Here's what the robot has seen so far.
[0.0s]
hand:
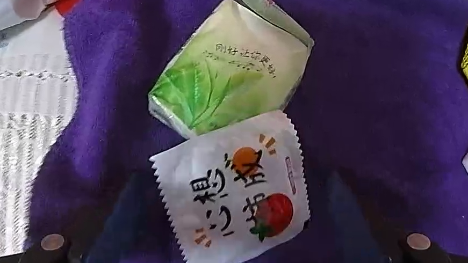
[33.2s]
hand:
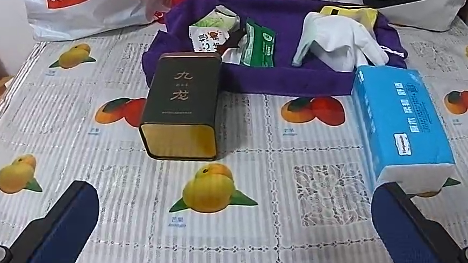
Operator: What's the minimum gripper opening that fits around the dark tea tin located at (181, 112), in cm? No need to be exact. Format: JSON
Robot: {"answer_cm": 8}
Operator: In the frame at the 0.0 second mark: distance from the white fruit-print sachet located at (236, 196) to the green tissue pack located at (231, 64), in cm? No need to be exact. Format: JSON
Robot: {"answer_cm": 6}
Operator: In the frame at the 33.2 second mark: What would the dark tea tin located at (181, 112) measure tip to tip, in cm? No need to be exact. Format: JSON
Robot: {"answer_cm": 13}
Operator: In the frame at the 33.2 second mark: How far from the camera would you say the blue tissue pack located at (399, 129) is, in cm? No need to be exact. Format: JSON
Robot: {"answer_cm": 31}
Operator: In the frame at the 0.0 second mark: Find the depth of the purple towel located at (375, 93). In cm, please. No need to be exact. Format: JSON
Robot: {"answer_cm": 19}
